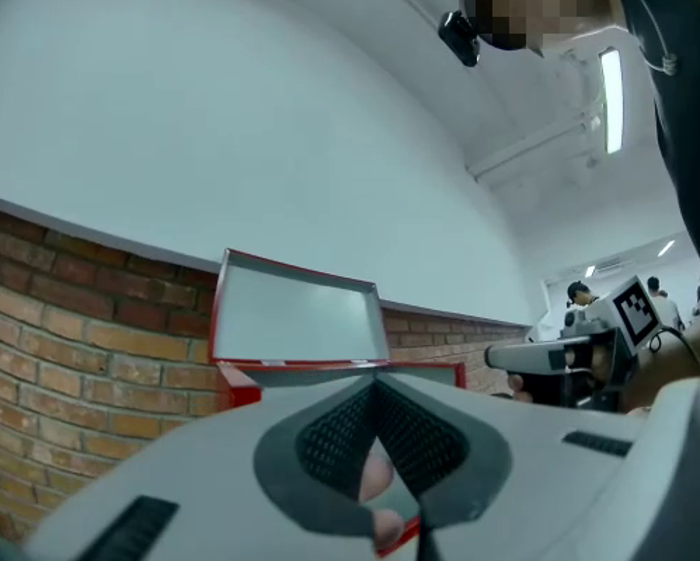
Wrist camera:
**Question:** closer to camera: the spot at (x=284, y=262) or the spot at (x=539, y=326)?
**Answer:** The spot at (x=284, y=262)

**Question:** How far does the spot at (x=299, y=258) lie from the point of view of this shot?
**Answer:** 48.1 cm

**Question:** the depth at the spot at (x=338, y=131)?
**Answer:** 66.2 cm

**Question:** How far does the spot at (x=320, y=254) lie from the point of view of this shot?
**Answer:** 51.9 cm

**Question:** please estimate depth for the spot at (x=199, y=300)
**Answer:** 44.4 cm

